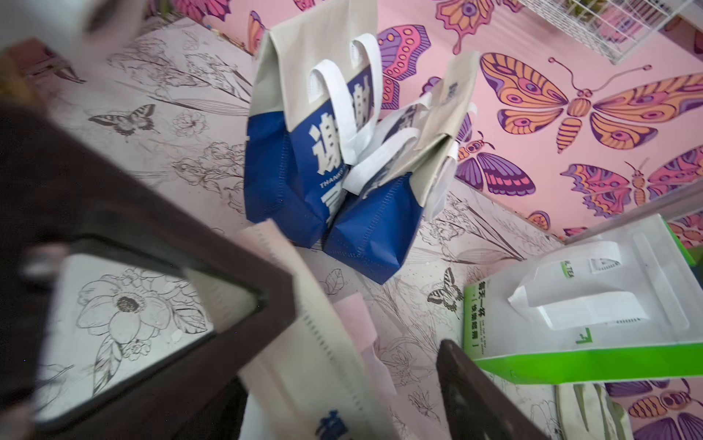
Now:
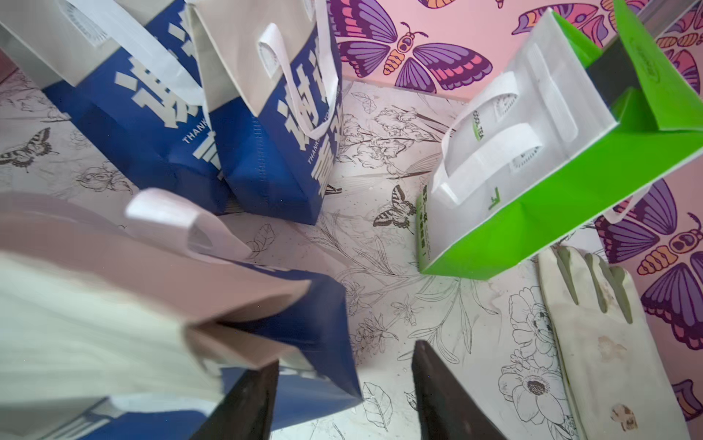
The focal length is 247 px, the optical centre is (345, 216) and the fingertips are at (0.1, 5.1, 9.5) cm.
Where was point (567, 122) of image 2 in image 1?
[679, 314]
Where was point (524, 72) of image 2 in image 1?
[629, 249]
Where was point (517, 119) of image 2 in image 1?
[620, 285]
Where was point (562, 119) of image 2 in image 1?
[673, 309]
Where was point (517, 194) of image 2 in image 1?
[613, 345]
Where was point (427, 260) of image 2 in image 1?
[479, 353]
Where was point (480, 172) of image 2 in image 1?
[586, 316]
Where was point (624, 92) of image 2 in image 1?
out of view
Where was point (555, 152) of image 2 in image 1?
[661, 328]
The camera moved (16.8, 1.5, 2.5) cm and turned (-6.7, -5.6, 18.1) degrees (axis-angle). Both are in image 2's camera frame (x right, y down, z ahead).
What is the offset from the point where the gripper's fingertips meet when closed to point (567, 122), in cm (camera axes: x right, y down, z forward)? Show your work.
In image 1: (679, 314)
Lens distortion: small
Without the rotation = (679, 314) rotated by (6.7, 5.6, -18.1) degrees = (764, 169)
Disparity in x = 764 - 567 = 197 px
Pixels from centre = 764 - 345 = 419 px
Depth = (focal length * move right - pixels from centre * move ahead) / disparity = (247 * 16.8 - 419 * 2.5) / 197 = (4149.6 - 1047.5) / 197 = 3102.1 / 197 = 15.7 cm
Right of the camera: about 14.2 cm
Down from the camera: about -5.5 cm
Offset = (right, down, depth) - fingertips = (14.2, -5.5, 15.7) - (0.1, 5.1, 9.5) = (14.1, -10.6, 6.2) cm
If I closed now, would that point be between the fingertips? no
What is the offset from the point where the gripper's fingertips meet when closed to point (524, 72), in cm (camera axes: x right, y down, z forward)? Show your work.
In image 1: (629, 249)
Lens distortion: small
Without the rotation = (629, 249) rotated by (6.7, 5.6, -18.1) degrees = (687, 116)
Disparity in x = 687 - 524 = 163 px
Pixels from centre = 687 - 345 = 342 px
Depth = (focal length * move right - pixels from centre * move ahead) / disparity = (247 * 16.8 - 342 * 2.5) / 163 = (4149.6 - 855) / 163 = 3294.6 / 163 = 20.2 cm
Right of the camera: about 14.7 cm
Down from the camera: about -11.0 cm
Offset = (right, down, depth) - fingertips = (14.7, -11.0, 20.2) - (0.1, 5.1, 9.5) = (14.6, -16.1, 10.7) cm
If I closed now, would that point be between the fingertips? no
